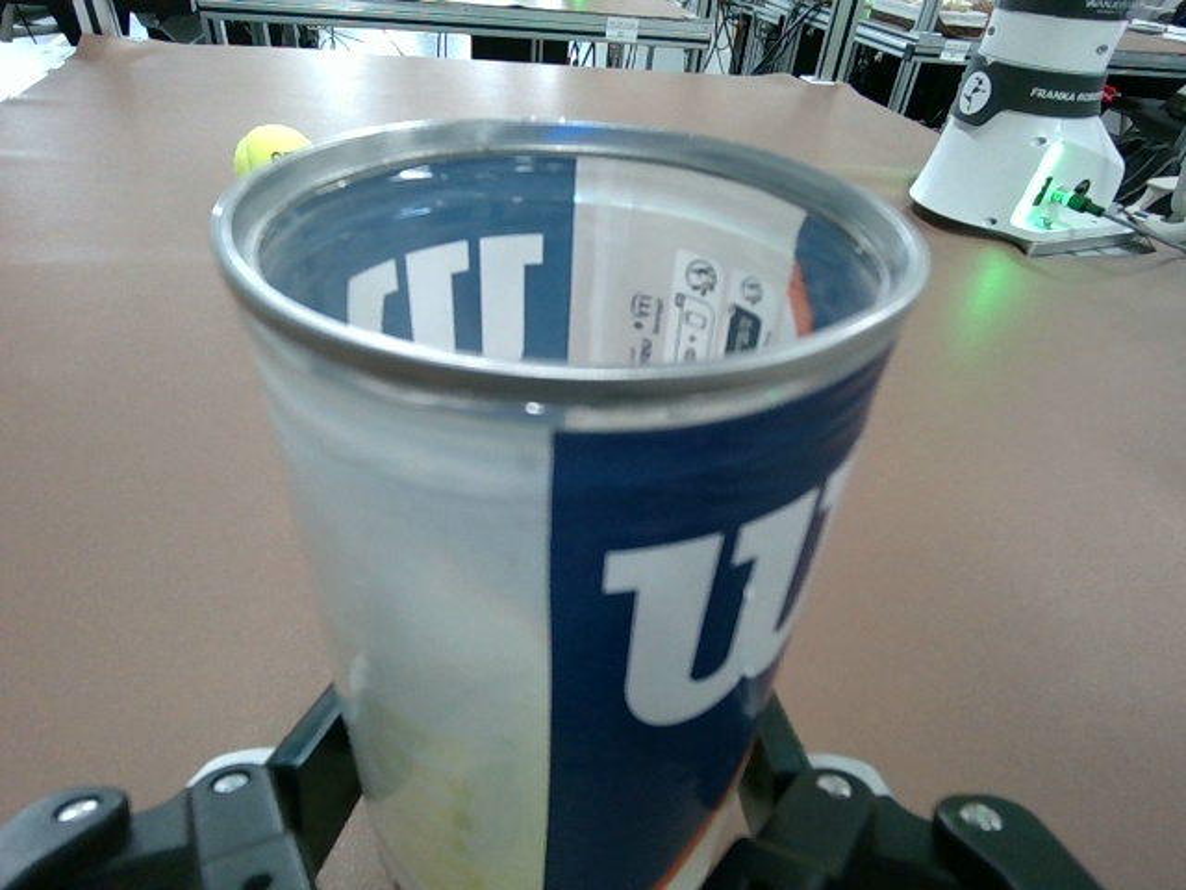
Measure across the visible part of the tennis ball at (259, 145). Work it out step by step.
Real span ≈ 5.2 cm
Edges: (234, 157), (295, 130)
Span in the image = √((295 − 234)² + (157 − 130)²) = 67 px
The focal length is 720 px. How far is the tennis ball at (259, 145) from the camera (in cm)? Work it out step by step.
Distance = focal length × real span / span in the image = 720 × 5.2 / 67 = 55.9 cm
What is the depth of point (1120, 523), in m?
0.373
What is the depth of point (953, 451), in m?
0.412
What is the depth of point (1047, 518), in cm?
37.2
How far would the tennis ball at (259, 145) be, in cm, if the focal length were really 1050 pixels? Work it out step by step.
Distance = focal length × real span / span in the image = 1050 × 5.2 / 67 = 81.5 cm
